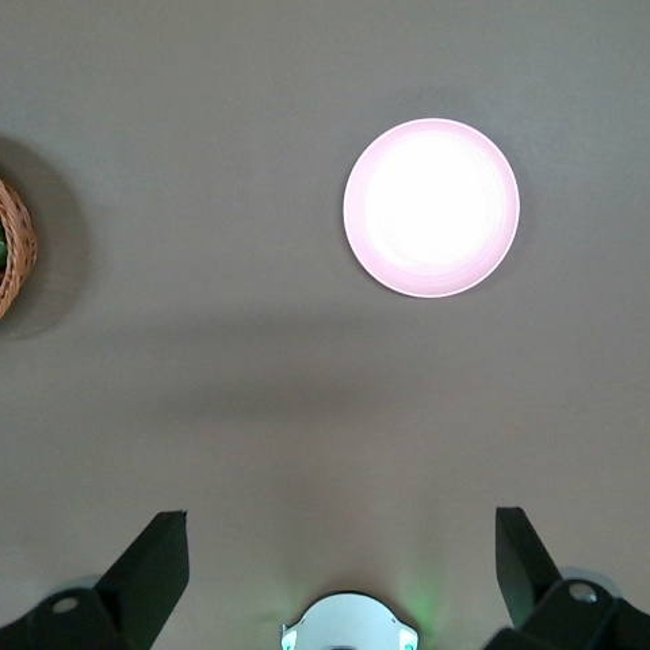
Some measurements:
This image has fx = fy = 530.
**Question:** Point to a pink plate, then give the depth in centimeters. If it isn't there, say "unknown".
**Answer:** [431, 206], 60.2 cm

